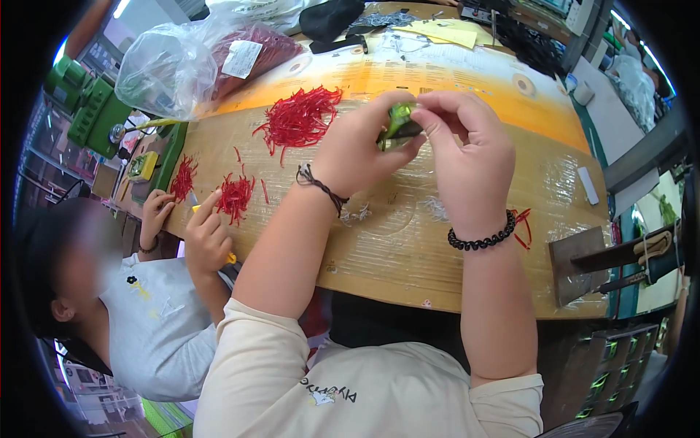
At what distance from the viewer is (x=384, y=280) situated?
285 mm

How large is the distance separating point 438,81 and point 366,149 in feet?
0.940

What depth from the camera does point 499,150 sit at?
0.127 meters

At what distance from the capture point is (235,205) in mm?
347

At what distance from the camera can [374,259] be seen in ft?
0.961

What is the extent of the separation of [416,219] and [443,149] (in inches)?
5.68

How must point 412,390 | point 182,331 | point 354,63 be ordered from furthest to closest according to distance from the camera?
point 354,63 → point 182,331 → point 412,390

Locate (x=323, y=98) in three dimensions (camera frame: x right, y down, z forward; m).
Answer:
(-0.065, -0.238, 0.365)

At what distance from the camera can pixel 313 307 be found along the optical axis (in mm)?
809

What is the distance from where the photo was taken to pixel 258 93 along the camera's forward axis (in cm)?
42.4

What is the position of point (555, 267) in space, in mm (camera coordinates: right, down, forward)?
(293, 60, 234)

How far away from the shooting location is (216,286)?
310mm

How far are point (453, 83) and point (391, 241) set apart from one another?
0.328 metres

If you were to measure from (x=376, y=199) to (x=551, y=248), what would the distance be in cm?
28.3

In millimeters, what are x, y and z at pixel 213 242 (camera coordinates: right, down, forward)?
(-209, 22, 273)

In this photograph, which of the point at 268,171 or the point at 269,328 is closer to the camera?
the point at 269,328

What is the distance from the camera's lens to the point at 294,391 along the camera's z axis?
0.185 m

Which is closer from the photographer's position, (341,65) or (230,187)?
(230,187)

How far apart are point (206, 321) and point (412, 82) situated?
2.007ft

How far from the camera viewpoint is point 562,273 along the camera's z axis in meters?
0.227

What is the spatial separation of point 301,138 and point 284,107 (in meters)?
0.089

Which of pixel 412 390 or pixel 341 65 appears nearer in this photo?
pixel 412 390

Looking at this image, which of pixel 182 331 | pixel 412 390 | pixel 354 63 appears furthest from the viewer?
pixel 354 63
